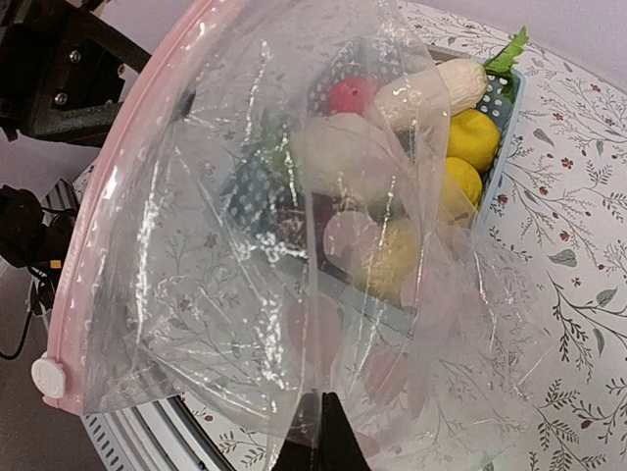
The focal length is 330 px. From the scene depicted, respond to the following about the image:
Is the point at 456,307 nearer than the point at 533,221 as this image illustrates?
Yes

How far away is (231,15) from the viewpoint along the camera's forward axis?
86 mm

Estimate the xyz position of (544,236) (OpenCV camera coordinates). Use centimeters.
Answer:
(22.9, 0.3, 28.0)

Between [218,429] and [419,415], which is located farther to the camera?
[218,429]

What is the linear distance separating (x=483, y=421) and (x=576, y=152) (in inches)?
12.70

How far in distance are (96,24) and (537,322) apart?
1.224ft

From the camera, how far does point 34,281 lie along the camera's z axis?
1.361 feet

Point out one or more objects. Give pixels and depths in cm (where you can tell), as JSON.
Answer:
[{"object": "red tomato", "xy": [351, 95]}, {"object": "radish", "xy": [431, 88]}, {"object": "white slider", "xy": [47, 378], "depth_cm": 7.7}]

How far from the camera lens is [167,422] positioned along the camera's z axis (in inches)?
10.88

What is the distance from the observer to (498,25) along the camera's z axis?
0.45 meters

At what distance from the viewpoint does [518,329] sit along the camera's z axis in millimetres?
249

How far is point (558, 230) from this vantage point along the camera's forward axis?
0.28 meters

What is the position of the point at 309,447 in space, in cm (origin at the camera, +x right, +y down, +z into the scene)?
(-0.1, 4.8, 6.5)

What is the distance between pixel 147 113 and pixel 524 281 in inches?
12.36

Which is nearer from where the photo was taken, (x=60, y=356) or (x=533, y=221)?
(x=60, y=356)

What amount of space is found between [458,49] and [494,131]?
24.5cm

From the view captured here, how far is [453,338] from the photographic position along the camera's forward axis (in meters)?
0.25

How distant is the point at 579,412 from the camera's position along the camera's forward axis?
0.20m
